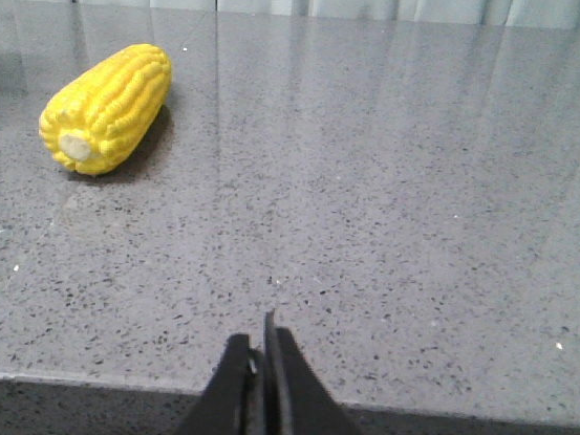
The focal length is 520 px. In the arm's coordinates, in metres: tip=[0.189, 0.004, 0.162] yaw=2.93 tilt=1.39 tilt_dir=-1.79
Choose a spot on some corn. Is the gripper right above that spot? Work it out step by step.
Corn: pixel (107, 94)
Going straight down, the gripper lands: below the picture
Error right in the picture: about -0.083 m
Error up in the picture: about 0.202 m
Picture right, in the arm's axes = (cos(yaw), sin(yaw)) = (cos(2.93), sin(2.93)) = (-0.978, 0.210)
Picture up, in the arm's axes = (-sin(yaw), cos(yaw)) = (-0.210, -0.978)
Move = error right * picture right + error up * picture up = -0.083 * (-0.978, 0.210) + 0.202 * (-0.210, -0.978) = (0.039, -0.215) m
Goal = tip + move = (0.189, 0.004) + (0.039, -0.215) = (0.228, -0.211) m
Length of the move = sqrt(0.039^2 + (-0.215)^2) = 0.219 m
Lined up (within 0.02 m)? 0.219 >= 0.02, so no
